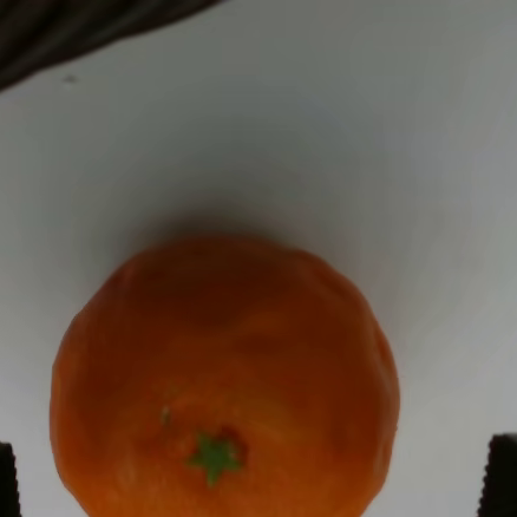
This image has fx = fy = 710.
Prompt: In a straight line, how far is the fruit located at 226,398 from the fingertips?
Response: Around 1.2 cm.

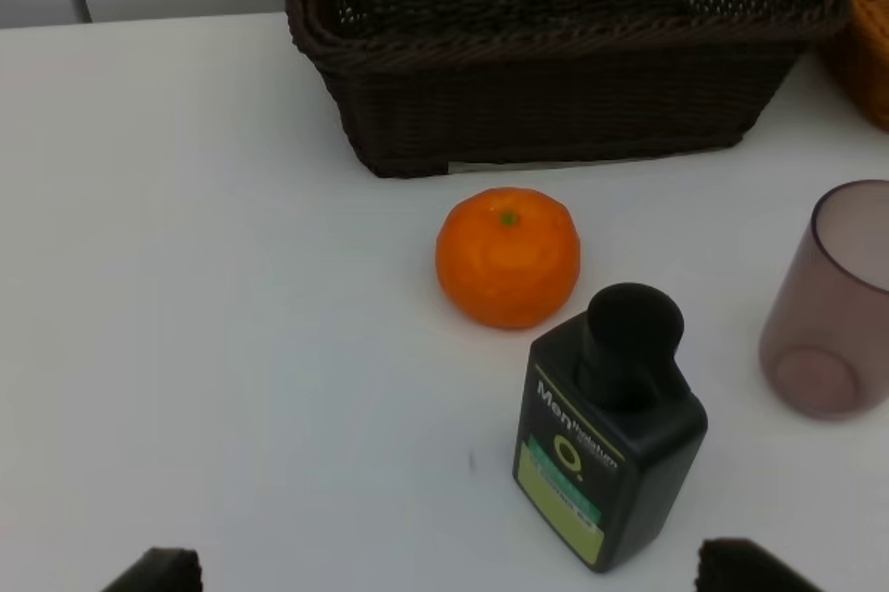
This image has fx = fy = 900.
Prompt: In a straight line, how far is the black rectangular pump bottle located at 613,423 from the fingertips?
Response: Around 20.2 cm.

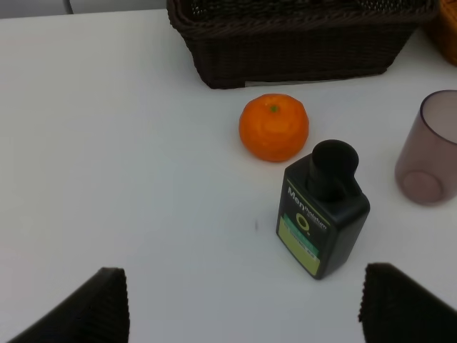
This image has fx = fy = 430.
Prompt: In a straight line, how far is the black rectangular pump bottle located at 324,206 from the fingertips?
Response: Around 20.1 cm.

